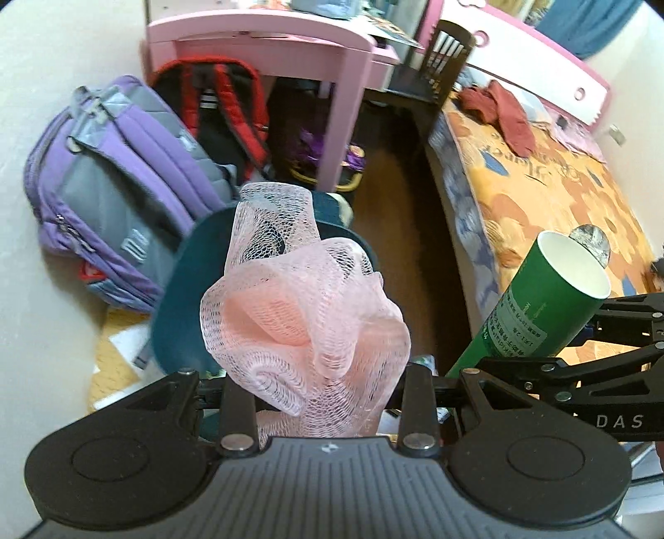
- What's the depth to pixel <208, 73>? Answer in inches.
- 19.9 inches
- At what distance from the camera does the purple backpack at <112, 182> appear? Answer in inches. (Use "none" if it's out of view.)
- 13.9 inches
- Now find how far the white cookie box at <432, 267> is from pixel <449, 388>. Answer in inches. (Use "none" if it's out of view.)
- none
- Compared with pixel <162, 199>, is pixel <559, 336> farther from the camera?
- no
- Say the depth of the flowered bed at <556, 194>. Answer in inches. (Use "none" if it's out of view.)
- 39.6 inches
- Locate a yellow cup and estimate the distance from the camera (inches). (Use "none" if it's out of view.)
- none
